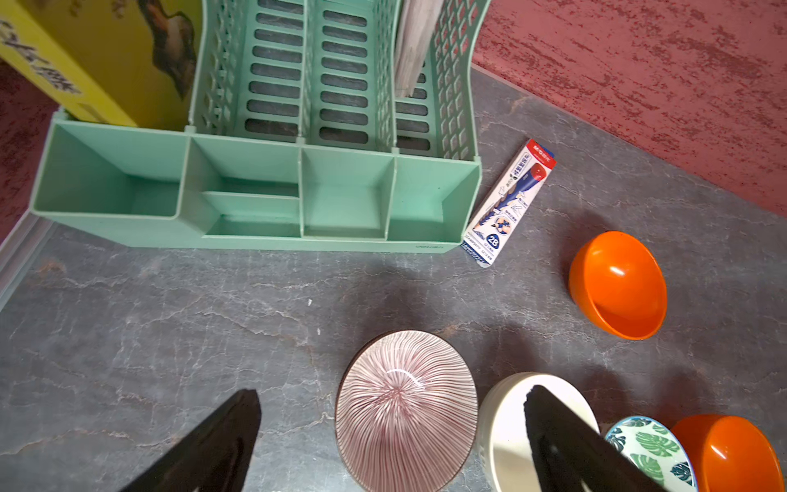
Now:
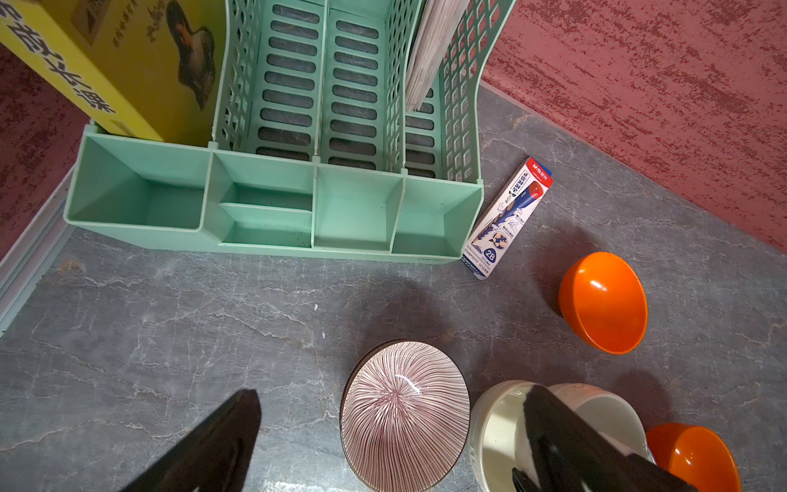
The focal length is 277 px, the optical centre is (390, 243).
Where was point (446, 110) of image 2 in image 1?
[440, 94]
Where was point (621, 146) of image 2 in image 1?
[626, 125]
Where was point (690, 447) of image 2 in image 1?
[723, 440]
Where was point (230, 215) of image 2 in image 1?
[214, 206]
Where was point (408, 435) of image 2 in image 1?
[411, 435]
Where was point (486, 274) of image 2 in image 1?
[490, 262]
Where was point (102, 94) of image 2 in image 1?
[63, 71]
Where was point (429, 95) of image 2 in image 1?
[421, 80]
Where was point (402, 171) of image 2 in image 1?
[393, 150]
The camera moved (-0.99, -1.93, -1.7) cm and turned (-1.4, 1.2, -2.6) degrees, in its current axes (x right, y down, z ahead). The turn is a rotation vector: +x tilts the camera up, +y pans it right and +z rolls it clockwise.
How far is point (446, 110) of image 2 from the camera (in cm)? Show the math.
Match in image 1: (440, 94)
Lens distortion: small, but non-square pixels can throw off triangulation
Estimated depth ≈ 36.6 cm
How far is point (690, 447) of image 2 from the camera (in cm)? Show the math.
Match in image 1: (723, 440)
Lens distortion: small, but non-square pixels can throw off triangulation
Estimated depth ≈ 34.6 cm
